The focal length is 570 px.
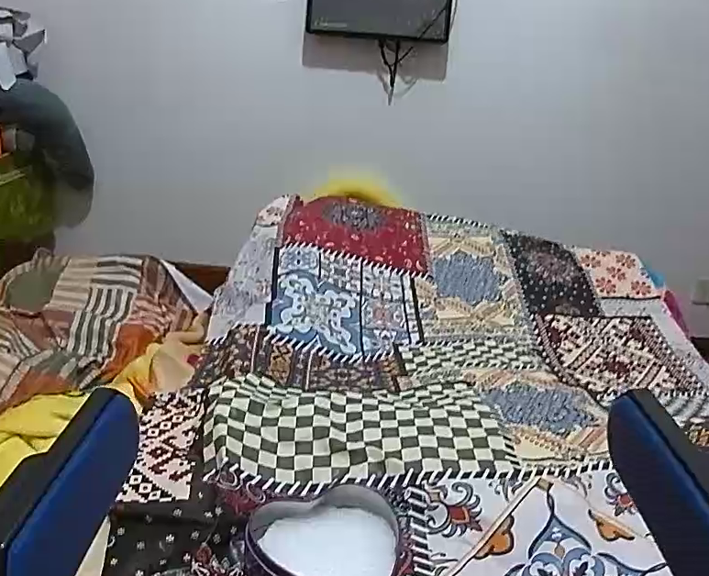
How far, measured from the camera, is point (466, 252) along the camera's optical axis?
3.079ft

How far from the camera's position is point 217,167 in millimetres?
1660

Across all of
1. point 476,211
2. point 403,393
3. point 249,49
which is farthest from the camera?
point 476,211

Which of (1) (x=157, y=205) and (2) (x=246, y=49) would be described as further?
(1) (x=157, y=205)

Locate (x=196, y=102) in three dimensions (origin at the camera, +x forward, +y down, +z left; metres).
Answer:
(1.581, -0.549, 0.478)

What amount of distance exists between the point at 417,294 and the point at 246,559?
568 mm

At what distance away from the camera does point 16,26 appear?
1.30m

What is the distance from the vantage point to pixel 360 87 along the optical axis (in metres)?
1.54

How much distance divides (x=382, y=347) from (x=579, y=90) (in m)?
1.18

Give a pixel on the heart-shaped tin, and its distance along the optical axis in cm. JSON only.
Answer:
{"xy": [323, 556], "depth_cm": 32.9}

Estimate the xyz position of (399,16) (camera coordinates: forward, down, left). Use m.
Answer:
(1.392, -0.730, -0.118)

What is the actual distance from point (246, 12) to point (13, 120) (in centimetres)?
75.0

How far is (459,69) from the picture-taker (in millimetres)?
1506

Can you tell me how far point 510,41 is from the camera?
146.3cm

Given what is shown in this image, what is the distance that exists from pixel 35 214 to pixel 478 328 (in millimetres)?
1441

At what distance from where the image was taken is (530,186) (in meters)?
1.63

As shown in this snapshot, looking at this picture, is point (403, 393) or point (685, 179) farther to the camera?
point (685, 179)

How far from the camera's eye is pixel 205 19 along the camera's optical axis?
58.32 inches
